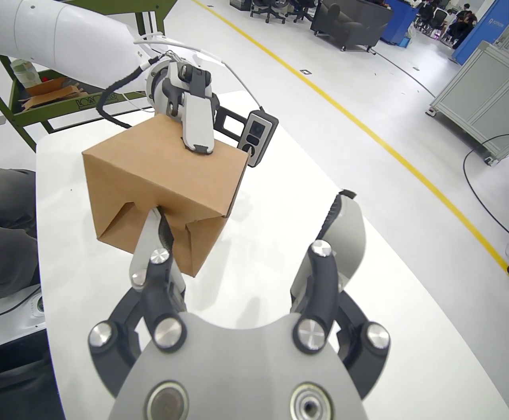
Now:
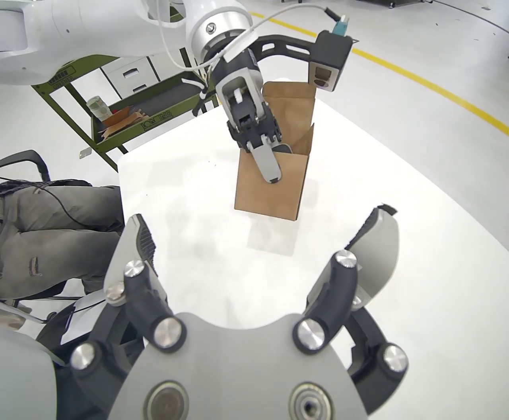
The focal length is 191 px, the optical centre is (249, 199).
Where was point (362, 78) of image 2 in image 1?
[310, 107]
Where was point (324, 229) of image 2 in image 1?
[271, 245]
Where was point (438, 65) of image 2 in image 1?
[371, 109]
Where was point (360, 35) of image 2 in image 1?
[314, 68]
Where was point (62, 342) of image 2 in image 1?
out of view
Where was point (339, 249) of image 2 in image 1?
[283, 265]
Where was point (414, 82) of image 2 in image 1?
[351, 120]
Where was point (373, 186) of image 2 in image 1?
[315, 208]
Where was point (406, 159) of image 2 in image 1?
[337, 184]
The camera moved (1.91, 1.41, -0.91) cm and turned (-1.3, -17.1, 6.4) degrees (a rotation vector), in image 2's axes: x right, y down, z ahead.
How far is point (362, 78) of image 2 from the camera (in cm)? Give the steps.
Same point in image 1: (310, 107)
Lens distortion: too large to triangulate
Depth ~ 143.1 cm
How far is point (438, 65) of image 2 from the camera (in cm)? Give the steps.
Same point in image 1: (371, 109)
Lens distortion: too large to triangulate
Depth ~ 138.2 cm
